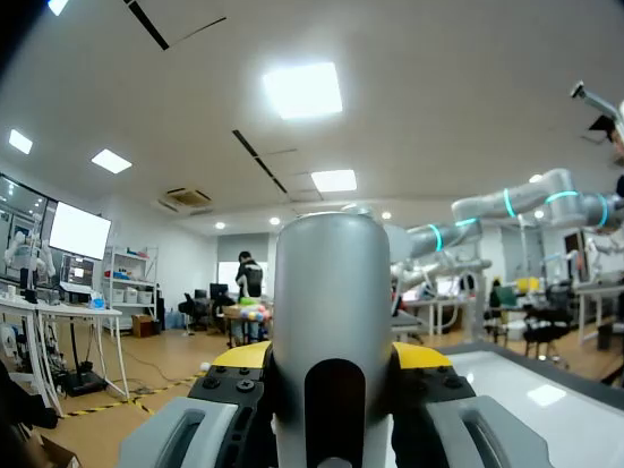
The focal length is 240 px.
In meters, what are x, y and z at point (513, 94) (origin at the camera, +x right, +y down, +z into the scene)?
(1.869, -1.386, 1.380)

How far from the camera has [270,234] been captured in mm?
5583

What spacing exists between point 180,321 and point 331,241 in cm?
576.3

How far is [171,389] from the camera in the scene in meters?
1.59

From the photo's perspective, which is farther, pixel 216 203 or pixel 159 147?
pixel 216 203

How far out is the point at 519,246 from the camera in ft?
11.99

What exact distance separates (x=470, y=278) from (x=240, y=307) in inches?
92.09

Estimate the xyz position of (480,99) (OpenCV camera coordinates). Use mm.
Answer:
(1559, -1324, 1597)

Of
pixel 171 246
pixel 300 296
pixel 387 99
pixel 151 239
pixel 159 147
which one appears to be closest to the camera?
pixel 300 296

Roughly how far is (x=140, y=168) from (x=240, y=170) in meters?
1.59

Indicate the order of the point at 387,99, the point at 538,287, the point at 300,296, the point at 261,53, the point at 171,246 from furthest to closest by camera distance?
the point at 171,246, the point at 538,287, the point at 387,99, the point at 261,53, the point at 300,296

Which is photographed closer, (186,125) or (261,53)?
(261,53)

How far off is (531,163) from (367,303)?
4036mm

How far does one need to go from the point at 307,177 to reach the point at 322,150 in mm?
736

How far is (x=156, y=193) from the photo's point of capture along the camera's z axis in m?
3.63

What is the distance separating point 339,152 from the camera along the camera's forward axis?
9.262 ft

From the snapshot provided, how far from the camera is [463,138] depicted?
2.23 metres

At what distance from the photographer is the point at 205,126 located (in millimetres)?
2220

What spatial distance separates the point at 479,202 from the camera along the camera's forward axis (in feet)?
2.31

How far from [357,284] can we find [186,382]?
2.63 metres

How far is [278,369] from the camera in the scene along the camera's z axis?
0.08m

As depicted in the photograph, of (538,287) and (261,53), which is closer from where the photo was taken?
(261,53)

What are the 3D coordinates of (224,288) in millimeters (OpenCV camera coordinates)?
(-2054, 1244, 5254)
